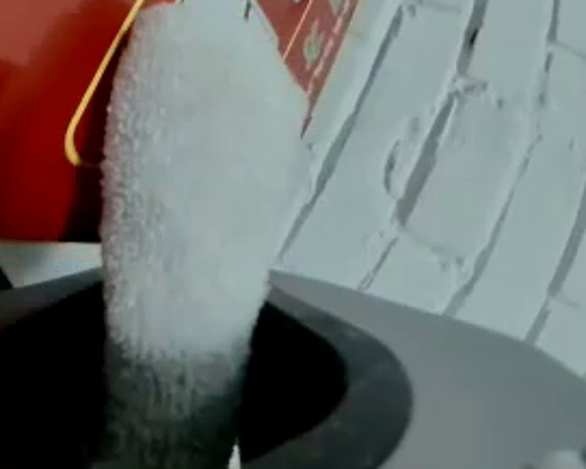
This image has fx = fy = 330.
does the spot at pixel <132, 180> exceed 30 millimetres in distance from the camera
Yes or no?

yes

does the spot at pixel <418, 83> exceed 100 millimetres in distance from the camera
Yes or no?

yes

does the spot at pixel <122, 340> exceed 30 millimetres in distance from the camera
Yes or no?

yes

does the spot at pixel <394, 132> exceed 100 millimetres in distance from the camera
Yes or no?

yes

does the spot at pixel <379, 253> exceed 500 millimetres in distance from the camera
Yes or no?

no

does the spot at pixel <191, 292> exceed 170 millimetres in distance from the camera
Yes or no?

no

